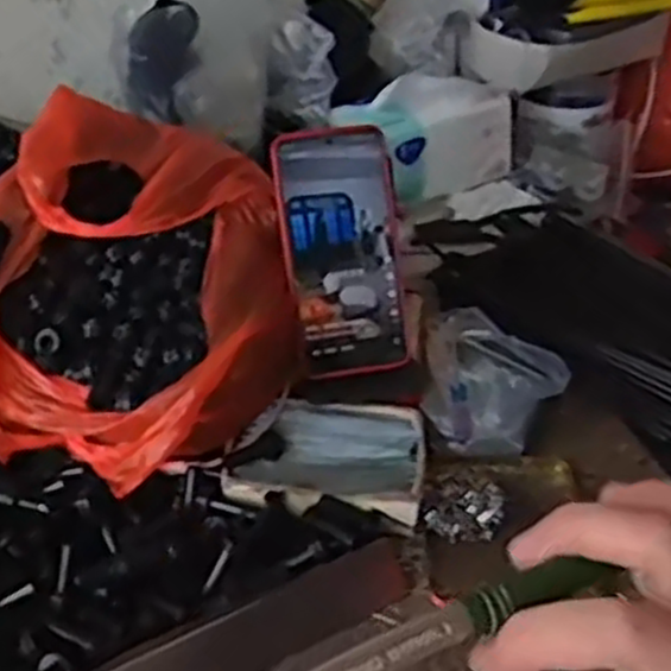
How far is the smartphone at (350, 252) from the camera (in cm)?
63.5
